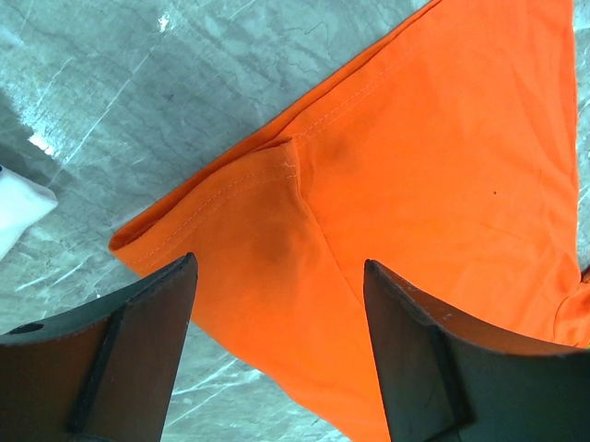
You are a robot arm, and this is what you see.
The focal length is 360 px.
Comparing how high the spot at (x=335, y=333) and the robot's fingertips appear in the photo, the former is lower.
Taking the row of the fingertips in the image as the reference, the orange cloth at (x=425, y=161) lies above it.
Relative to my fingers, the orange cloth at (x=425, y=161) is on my right.
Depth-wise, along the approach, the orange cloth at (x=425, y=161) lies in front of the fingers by 4.6in.
